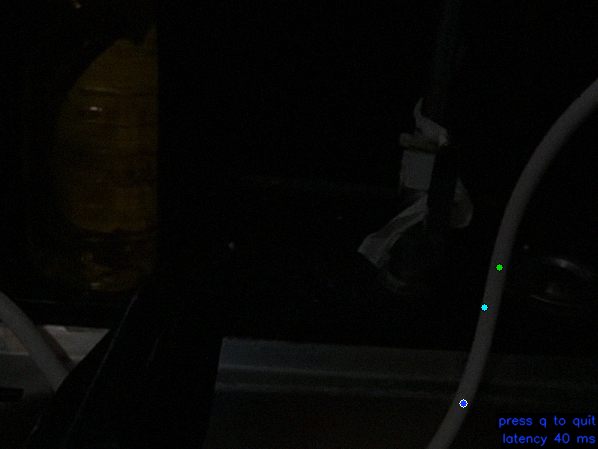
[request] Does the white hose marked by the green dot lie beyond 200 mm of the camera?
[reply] Yep.
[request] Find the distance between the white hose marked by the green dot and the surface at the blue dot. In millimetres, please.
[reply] 81 mm.
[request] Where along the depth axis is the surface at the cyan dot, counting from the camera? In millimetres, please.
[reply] 365 mm.
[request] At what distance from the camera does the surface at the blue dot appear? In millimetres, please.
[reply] 369 mm.
